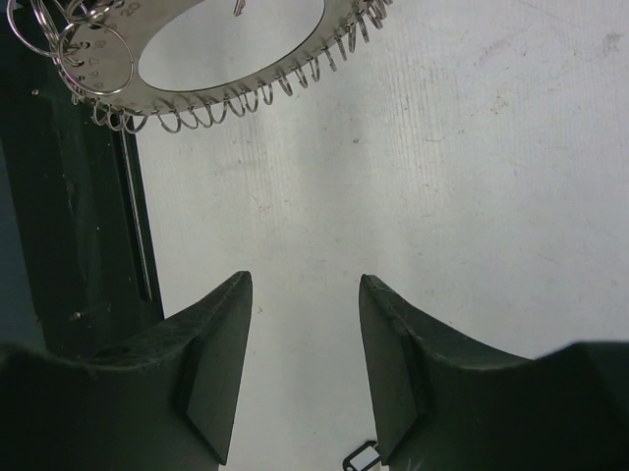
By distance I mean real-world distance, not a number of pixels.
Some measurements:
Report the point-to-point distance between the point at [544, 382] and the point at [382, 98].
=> 34.5 cm.
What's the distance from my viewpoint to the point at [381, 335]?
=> 10.5 cm.
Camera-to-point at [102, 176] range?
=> 40.6 cm.
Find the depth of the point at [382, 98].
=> 35.2 cm.
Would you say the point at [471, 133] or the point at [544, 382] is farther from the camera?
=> The point at [471, 133].
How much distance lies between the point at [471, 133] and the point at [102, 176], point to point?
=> 36.9 cm.
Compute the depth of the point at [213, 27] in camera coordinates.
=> 37.1 cm.
